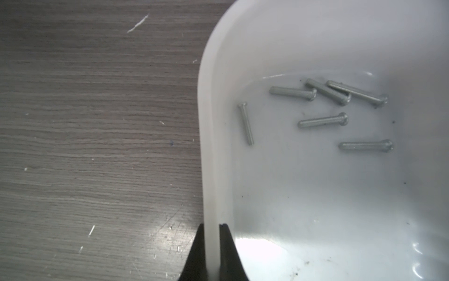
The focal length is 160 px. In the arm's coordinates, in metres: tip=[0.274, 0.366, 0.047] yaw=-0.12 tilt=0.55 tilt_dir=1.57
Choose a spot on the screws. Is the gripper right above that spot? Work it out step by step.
Screws: pixel (323, 120)
Where the gripper would land: (218, 231)
Offset right in the image ≈ 0.080 m
Offset up in the image ≈ 0.069 m
Image right, in the arm's axes = (cos(yaw), sin(yaw)) = (cos(-0.12), sin(-0.12)) = (0.993, -0.120)
Image up, in the arm's axes = (-sin(yaw), cos(yaw)) = (0.120, 0.993)
Move = offset right · image right + offset up · image up = 0.080 · (0.993, -0.120) + 0.069 · (0.120, 0.993) = (0.088, 0.059) m
Target = tip + move = (0.274, 0.366) + (0.088, 0.059) = (0.362, 0.425) m
Distance to move = √(0.088² + 0.059²) = 0.106 m
Lined up (within 0.02 m)? 0.106 ≥ 0.02, so no
